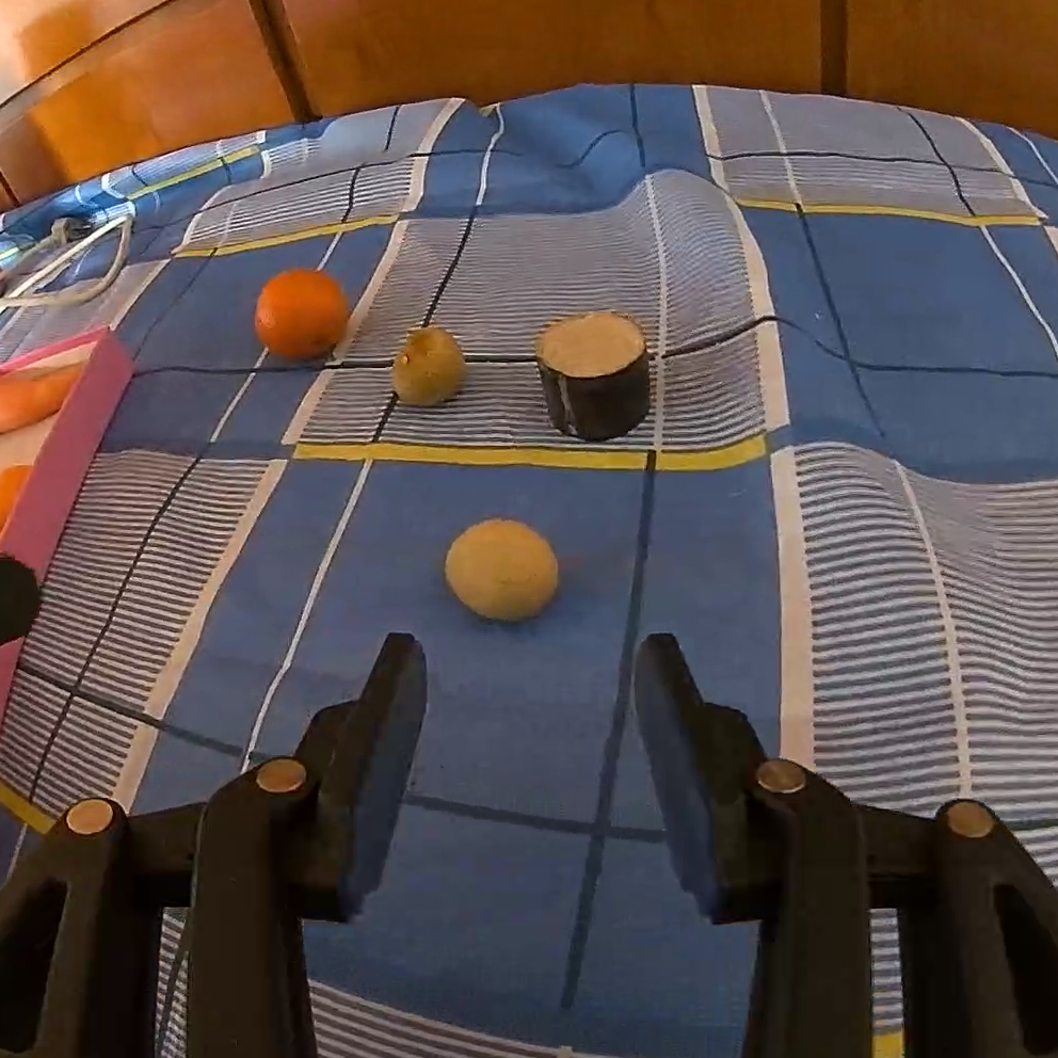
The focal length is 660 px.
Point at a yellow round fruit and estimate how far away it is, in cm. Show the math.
Pixel: (501, 570)
Edges: (463, 531), (542, 610)
Span in the image = √((542 − 463)² + (610 − 531)²) = 112 px
Actual span ≈ 2.9 cm
Depth = focal length × actual span / span in the image = 660 × 2.9 / 112 = 17.1 cm
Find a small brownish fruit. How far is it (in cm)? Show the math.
Pixel: (429, 367)
Edges: (429, 326), (429, 406)
Span in the image = 406 − 326 = 80 px
Actual span ≈ 2.8 cm
Depth = focal length × actual span / span in the image = 660 × 2.8 / 80 = 23.1 cm
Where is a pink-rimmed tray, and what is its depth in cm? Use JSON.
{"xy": [64, 436], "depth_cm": 23.1}
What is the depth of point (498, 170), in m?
0.322
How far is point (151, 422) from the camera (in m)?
0.260
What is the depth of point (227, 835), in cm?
6.3
